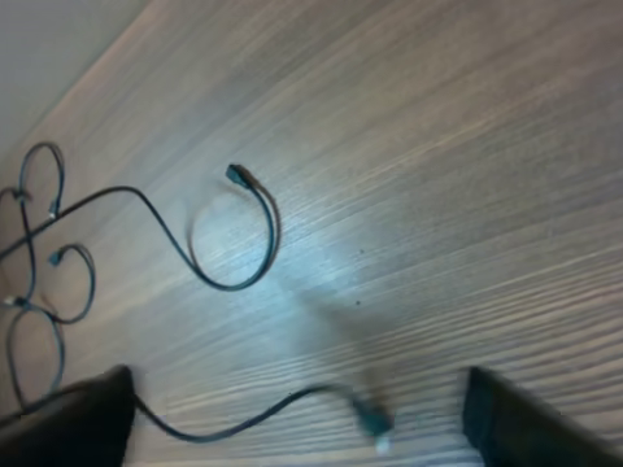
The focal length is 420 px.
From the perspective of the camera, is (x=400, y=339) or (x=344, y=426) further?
(x=344, y=426)

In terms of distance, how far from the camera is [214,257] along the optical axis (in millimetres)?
492

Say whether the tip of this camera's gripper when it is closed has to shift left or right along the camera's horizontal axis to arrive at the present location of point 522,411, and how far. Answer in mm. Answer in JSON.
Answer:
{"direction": "right", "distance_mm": 38}

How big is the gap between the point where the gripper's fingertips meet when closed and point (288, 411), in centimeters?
37.0

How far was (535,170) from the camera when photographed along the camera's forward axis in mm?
321

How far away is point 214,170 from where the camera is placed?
496 mm

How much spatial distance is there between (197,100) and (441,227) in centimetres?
33.4

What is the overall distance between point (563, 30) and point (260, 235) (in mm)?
323

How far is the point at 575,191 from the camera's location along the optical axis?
0.307 m

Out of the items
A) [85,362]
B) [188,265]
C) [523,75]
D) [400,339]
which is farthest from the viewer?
[85,362]

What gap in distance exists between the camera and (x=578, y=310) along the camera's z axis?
11.99 inches

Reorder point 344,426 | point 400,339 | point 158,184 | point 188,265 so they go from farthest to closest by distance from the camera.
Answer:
point 158,184, point 188,265, point 344,426, point 400,339

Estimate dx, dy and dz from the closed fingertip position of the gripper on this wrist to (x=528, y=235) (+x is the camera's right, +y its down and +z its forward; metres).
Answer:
(0.168, -0.033, 0.228)

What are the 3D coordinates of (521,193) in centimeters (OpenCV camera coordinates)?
(16.2, -3.1, 32.6)

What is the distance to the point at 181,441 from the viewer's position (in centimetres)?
51.3

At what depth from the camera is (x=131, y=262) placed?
57.2 centimetres

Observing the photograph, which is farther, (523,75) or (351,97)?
(351,97)

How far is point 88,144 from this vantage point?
63.3 centimetres

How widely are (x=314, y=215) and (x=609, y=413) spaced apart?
0.925 feet

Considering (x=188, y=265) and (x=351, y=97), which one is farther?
(x=188, y=265)

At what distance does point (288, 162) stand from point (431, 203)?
0.514 feet

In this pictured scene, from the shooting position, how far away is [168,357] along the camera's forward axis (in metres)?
0.529

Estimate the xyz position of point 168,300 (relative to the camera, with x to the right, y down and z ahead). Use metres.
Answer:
(-0.182, 0.085, 0.532)

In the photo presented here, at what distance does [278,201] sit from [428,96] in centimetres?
18.1

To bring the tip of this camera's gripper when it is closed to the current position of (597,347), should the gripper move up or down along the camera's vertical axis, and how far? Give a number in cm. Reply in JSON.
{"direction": "down", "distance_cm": 4.6}

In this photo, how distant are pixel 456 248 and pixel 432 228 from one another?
2.5 cm

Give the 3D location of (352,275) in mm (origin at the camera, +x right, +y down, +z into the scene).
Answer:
(39, 40, 399)
